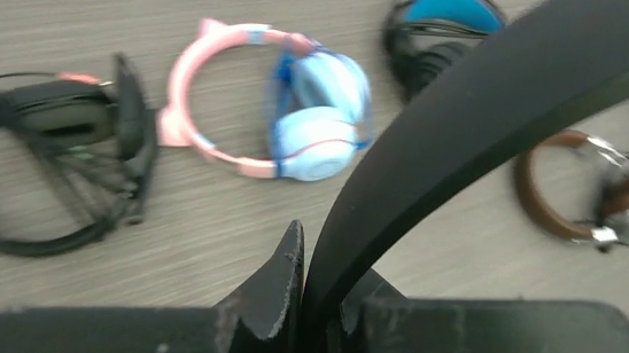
### If you traced a finger across the picture starting from its left side, would it hit the headphones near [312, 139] after the black headset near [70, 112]?
yes

### In a frame centered on the black headset with image x pointing right, is the x coordinate of the headphones positive or negative?
positive

